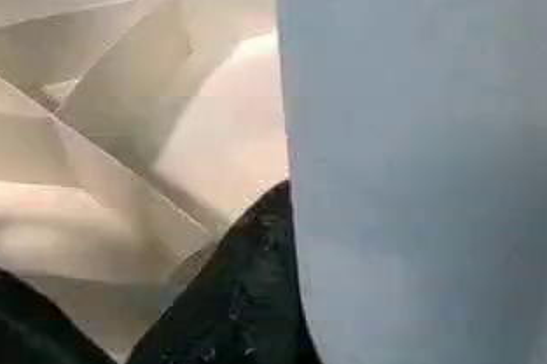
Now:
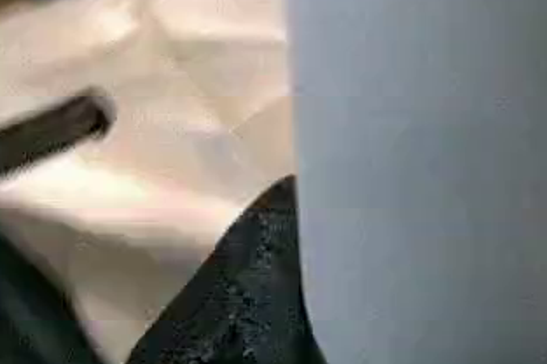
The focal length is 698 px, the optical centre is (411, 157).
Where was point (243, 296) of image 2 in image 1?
on the gripper
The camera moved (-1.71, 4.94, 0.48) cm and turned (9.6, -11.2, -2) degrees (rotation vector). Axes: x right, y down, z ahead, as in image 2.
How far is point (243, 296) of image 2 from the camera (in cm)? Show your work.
Match in image 1: it moves with the camera, so can't triangulate
Estimated depth: about 6.9 cm
